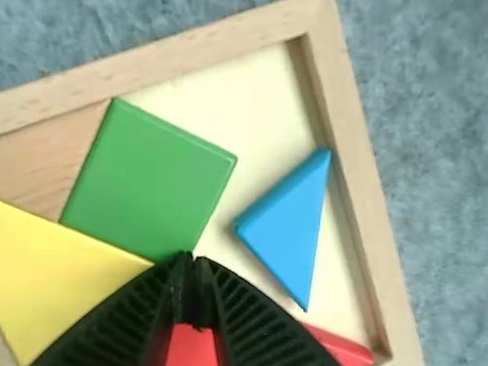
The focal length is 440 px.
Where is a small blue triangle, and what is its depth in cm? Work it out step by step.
Location: (292, 223)
Edge pixels: (235, 217), (319, 230)
Size in pixels = sqrt((319 - 235)**2 + (230 - 217)**2) = 85 px
Physical size ~ 2.4 cm
Distance = focal length * physical size / size in pixels = 440 * 2.4 / 85 = 12.4 cm
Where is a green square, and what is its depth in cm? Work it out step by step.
Location: (149, 184)
Edge pixels: (86, 159), (211, 215)
Size in pixels = sqrt((211 - 86)**2 + (215 - 159)**2) = 137 px
Physical size ~ 3.5 cm
Distance = focal length * physical size / size in pixels = 440 * 3.5 / 137 = 11.2 cm
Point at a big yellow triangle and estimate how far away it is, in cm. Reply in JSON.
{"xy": [23, 272], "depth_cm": 11.3}
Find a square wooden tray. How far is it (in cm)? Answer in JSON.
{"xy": [121, 67], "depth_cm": 10.8}
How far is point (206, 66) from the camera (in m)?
0.111
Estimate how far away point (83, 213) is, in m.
0.112
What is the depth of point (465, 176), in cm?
13.8
